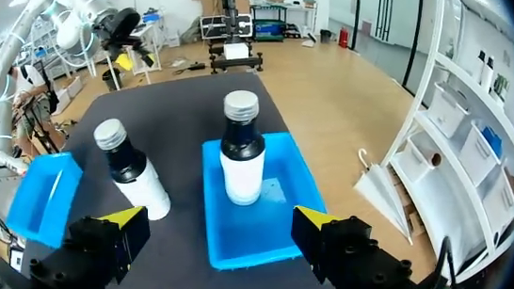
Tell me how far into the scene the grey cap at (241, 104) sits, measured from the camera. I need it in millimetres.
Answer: Estimated at 223 millimetres.
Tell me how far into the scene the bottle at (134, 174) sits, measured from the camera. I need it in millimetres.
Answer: Estimated at 246 millimetres.
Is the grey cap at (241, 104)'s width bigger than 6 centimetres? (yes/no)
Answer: No
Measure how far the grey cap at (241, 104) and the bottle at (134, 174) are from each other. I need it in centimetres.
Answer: 16.9 centimetres or so.
